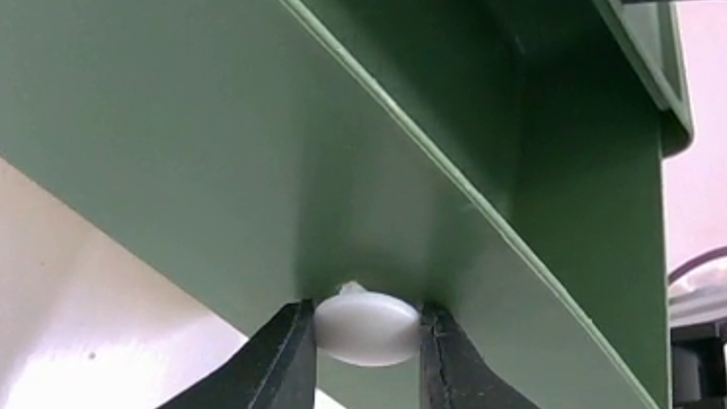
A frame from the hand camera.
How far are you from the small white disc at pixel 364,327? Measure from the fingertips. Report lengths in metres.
0.010

